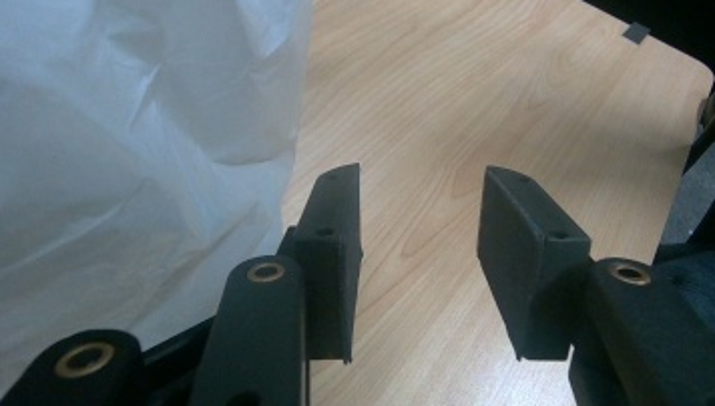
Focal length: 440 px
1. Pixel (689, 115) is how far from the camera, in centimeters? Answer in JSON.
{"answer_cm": 38}
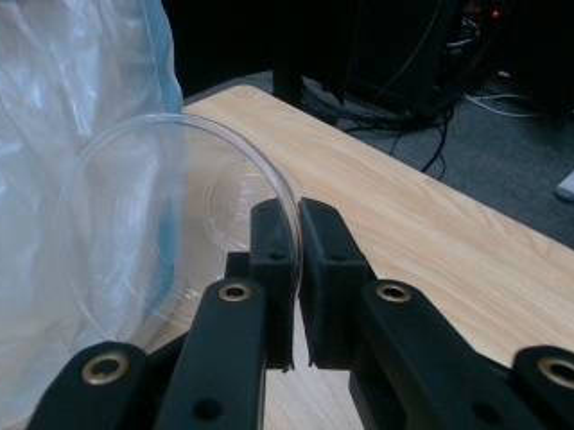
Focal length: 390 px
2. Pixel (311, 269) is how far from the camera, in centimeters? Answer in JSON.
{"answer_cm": 8}
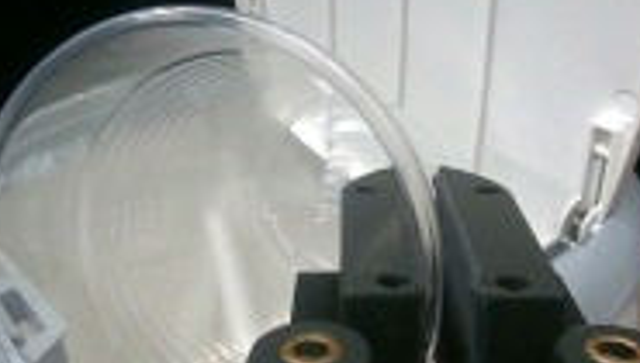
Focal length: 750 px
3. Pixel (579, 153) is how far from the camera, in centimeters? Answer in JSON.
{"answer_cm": 19}
